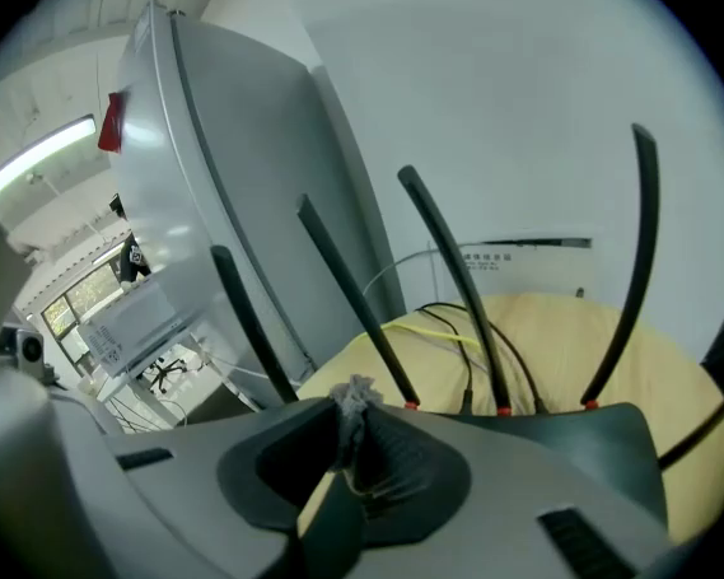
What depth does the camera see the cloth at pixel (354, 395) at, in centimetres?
10 cm
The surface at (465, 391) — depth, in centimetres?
17 cm
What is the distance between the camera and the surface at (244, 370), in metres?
0.41 m
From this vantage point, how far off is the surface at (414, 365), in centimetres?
25 cm
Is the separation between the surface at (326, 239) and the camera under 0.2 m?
Yes
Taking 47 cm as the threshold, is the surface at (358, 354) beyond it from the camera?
No
